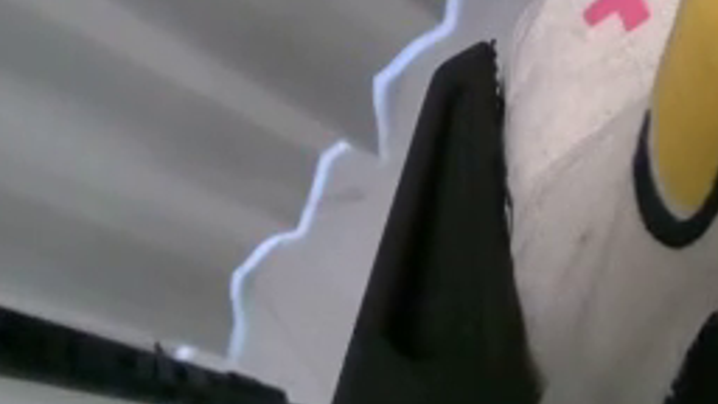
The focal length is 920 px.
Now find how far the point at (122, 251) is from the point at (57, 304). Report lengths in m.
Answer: The distance of the point at (57, 304) from the point at (122, 251) is about 0.12 meters.
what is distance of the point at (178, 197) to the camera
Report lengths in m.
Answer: From the lens, the point at (178, 197) is about 1.43 meters away.
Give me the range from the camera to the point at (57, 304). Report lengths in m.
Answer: The point at (57, 304) lies at roughly 1.37 meters from the camera.
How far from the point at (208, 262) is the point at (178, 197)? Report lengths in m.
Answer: Straight-line distance, the point at (178, 197) to the point at (208, 262): 0.15 meters.
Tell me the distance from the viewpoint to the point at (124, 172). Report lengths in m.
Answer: The camera is separated from the point at (124, 172) by 1.36 meters.
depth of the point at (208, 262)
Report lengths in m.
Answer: The camera sees the point at (208, 262) at a depth of 1.53 meters.
